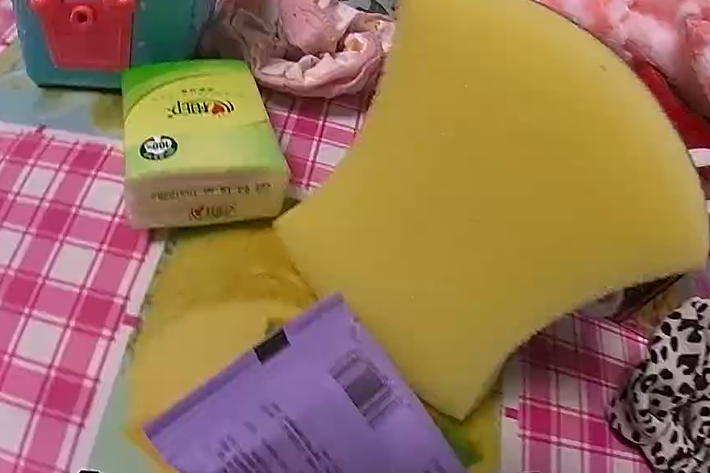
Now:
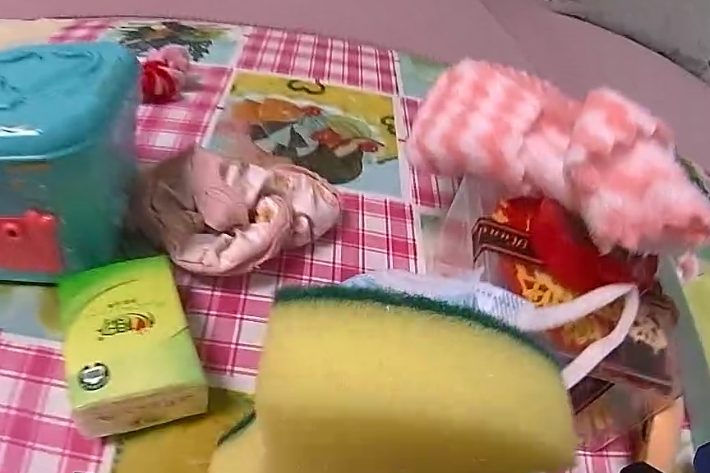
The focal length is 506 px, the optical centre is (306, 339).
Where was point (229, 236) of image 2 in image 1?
[315, 57]
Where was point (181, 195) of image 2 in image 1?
[263, 21]
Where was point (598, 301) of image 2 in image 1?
[701, 160]
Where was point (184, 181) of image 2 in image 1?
[267, 11]
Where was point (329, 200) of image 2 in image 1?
hidden
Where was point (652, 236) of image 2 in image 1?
out of view
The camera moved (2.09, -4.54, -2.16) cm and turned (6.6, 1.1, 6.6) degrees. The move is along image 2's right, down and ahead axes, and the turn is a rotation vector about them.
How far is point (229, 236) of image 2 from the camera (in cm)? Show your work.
Same point in image 1: (315, 57)
Lens distortion: too large to triangulate
Depth by eye: about 20.8 cm
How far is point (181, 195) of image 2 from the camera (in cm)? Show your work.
Same point in image 1: (263, 21)
Lens distortion: too large to triangulate
Depth by eye: about 22.1 cm
